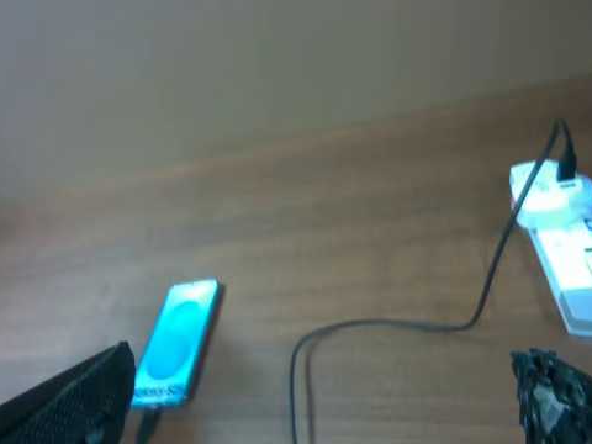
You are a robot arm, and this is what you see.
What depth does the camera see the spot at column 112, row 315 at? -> Depth: 0.513 metres.
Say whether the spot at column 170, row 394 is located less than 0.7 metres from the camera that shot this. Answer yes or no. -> yes
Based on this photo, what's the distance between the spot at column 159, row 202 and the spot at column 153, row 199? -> Estimated: 0.025 metres.
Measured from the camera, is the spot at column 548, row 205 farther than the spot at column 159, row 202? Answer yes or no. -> no
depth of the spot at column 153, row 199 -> Maybe 0.699 metres.
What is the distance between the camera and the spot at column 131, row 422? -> The depth is 0.392 metres.
